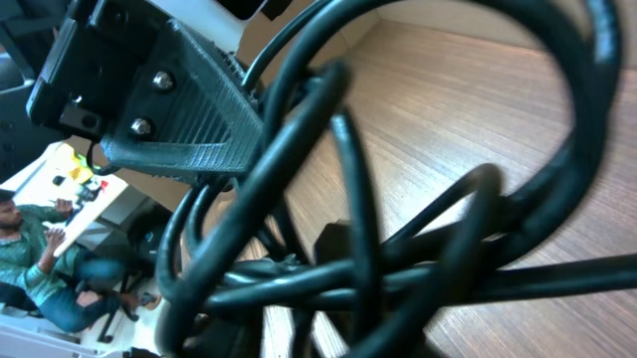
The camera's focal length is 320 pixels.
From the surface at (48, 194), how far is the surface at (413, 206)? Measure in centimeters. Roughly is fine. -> 234 cm
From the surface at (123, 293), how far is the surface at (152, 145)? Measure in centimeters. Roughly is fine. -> 267 cm
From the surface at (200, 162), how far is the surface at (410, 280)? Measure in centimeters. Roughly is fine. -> 8 cm
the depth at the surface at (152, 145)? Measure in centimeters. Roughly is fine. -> 12 cm
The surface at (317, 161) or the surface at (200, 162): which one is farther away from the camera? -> the surface at (317, 161)
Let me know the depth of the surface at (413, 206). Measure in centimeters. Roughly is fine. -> 48 cm
